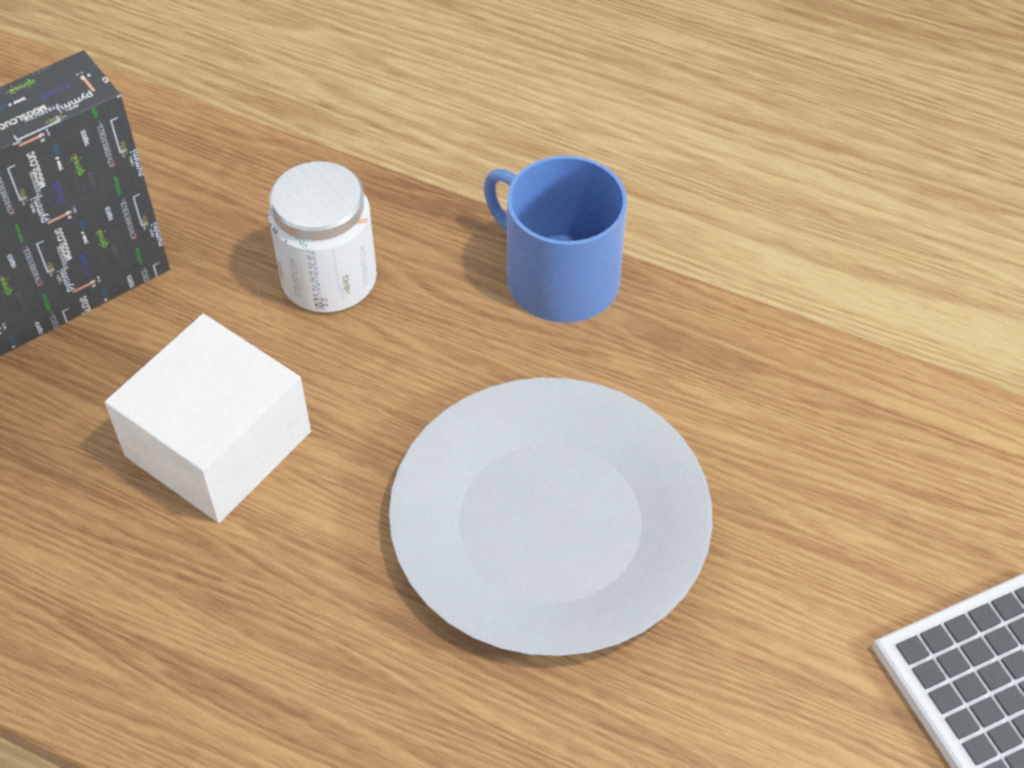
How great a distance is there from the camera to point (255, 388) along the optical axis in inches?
41.84

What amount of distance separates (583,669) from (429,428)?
210 mm

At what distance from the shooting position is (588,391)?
3.685 ft

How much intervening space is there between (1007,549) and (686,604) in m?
0.232

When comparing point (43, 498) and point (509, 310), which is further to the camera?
point (509, 310)

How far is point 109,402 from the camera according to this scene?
105.6cm

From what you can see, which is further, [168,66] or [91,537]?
[168,66]

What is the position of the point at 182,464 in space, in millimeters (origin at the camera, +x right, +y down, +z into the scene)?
(-226, 55, 1042)

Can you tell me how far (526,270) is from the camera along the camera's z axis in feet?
3.783

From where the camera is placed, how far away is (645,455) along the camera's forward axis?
3.608ft

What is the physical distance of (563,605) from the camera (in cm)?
103.6

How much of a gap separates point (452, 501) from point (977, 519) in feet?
1.226

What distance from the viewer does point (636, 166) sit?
7.918 ft

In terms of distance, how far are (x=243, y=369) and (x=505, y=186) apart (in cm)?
136.1

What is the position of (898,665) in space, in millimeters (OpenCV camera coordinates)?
(254, 185, 1001)

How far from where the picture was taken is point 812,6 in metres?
2.637

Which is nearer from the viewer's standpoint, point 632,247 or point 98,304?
point 98,304
